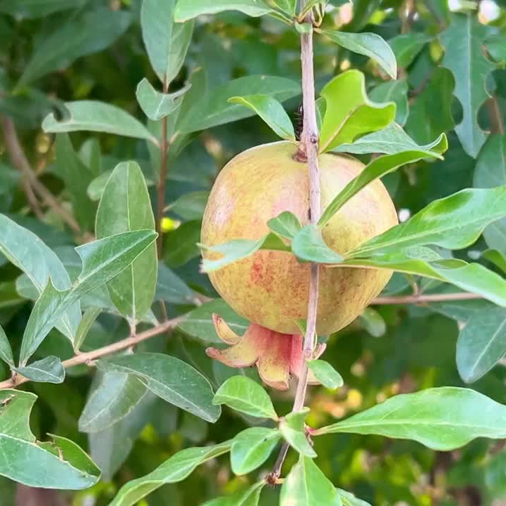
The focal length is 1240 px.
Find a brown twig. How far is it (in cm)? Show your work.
Position in the image: (313, 204)
Edges: (277, 477), (313, 16)
Span in the image = sqrt((313 - 277)**2 + (477 - 16)**2) = 462 px
True span ~ 16.8 cm
Depth = focal length * true span / span in the image = 1240 * 16.8 / 462 = 45.1 cm
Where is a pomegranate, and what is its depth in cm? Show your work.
Position in the image: (280, 270)
Edges: (278, 385), (296, 146)
Span in the image = sqrt((296 - 278)**2 + (385 - 146)**2) = 240 px
True span ~ 9.1 cm
Depth = focal length * true span / span in the image = 1240 * 9.1 / 240 = 47.0 cm
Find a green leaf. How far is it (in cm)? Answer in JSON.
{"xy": [438, 419], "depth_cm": 45.7}
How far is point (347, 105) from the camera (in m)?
0.43
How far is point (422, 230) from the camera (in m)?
0.46
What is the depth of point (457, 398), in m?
0.46
